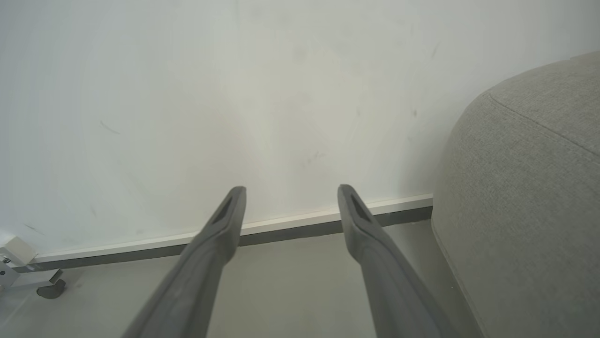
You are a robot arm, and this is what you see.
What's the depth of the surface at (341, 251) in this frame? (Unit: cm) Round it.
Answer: 49 cm
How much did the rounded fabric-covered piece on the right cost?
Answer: I can't tell its price from the photo.
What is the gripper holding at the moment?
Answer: Nothing
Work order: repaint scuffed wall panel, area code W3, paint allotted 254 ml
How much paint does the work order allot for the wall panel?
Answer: The work order allots 254 ml of paint.
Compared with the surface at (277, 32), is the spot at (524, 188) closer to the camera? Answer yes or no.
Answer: yes
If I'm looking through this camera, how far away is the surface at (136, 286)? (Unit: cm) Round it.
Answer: 56 cm
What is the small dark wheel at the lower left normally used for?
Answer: Rolling
